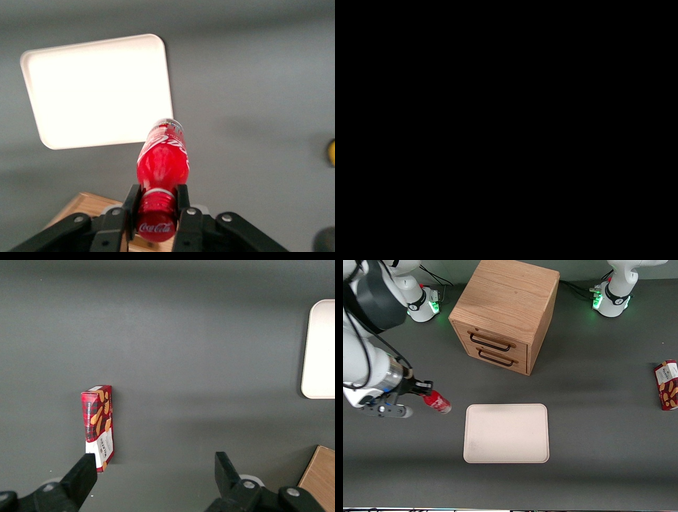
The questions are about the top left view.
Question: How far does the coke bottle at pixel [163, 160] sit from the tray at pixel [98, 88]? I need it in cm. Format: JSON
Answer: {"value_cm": 42.6}

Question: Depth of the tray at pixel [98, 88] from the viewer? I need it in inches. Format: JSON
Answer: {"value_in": 21.1}

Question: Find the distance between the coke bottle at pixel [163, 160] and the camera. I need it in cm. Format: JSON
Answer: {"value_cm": 17.0}

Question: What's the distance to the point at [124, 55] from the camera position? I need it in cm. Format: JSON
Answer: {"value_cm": 51.0}

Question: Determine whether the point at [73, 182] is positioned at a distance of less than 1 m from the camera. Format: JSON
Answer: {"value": true}

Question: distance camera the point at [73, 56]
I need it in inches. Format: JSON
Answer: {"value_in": 20.5}

